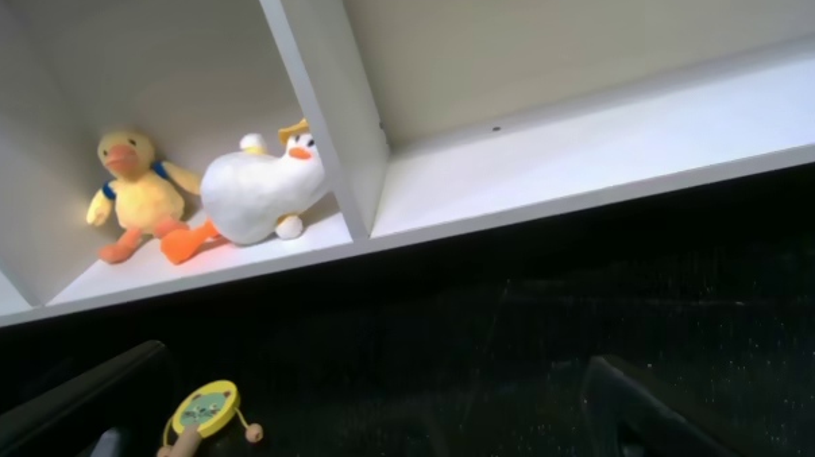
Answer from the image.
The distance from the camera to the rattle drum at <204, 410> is 0.325 meters.
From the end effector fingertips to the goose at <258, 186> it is 0.302 meters.
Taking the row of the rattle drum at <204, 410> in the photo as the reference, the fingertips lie above it.
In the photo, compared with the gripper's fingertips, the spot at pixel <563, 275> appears higher.
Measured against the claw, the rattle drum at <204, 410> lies left.
